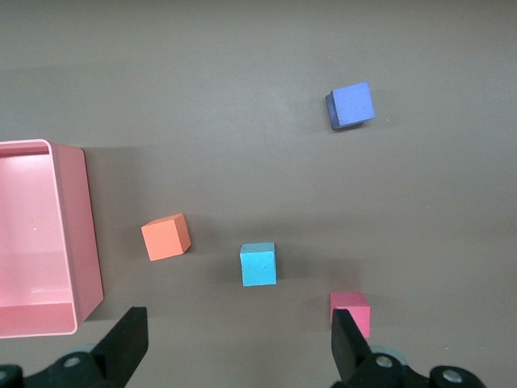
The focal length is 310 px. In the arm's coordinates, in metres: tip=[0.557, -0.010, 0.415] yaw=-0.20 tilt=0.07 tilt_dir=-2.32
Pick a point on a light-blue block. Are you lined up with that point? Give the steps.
Light-blue block: pixel (257, 256)
Where the gripper would land: (263, 197)
Error right in the picture ≈ -0.010 m
Error up in the picture ≈ -0.090 m
Picture right, in the arm's axes = (cos(yaw), sin(yaw)) = (cos(-0.20), sin(-0.20)) = (0.980, -0.199)
Picture up, in the arm's axes = (-sin(yaw), cos(yaw)) = (0.199, 0.980)
Move = error right × picture right + error up × picture up = -0.010 × (0.980, -0.199) + (-0.090) × (0.199, 0.980) = (-0.028, -0.086) m
Goal = tip + move = (0.557, -0.010) + (-0.028, -0.086) = (0.529, -0.096) m
Length of the move = √((-0.028)² + (-0.086)²) = 0.090 m
Lined up (within 0.02 m)? 0.090 ≥ 0.02, so no
